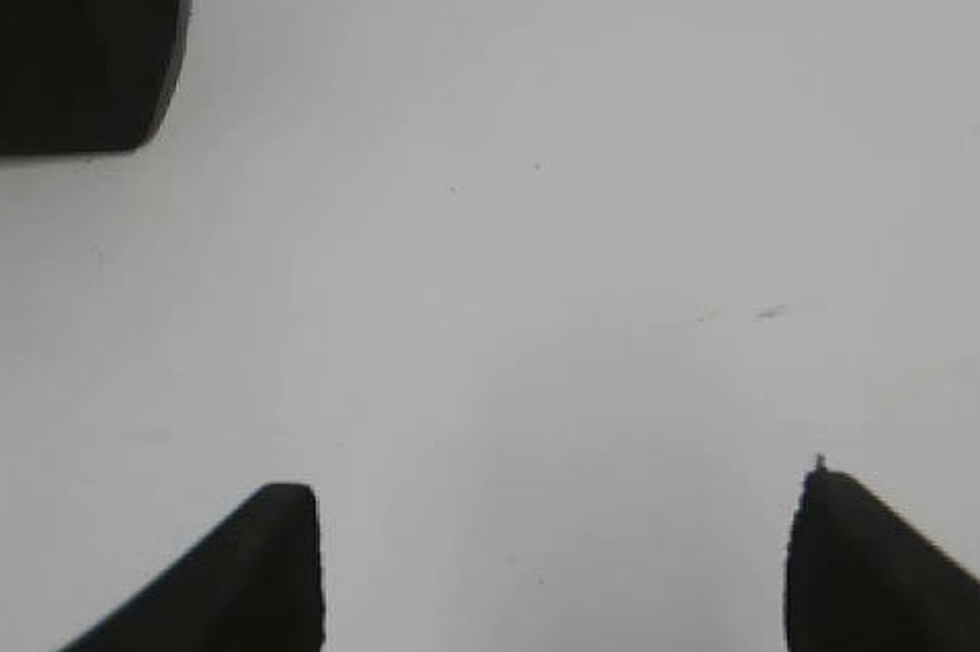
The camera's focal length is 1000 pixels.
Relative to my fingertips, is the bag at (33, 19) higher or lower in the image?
higher

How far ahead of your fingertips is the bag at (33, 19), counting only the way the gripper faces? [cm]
30.9 centimeters

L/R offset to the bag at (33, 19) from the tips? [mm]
left: 194 millimeters

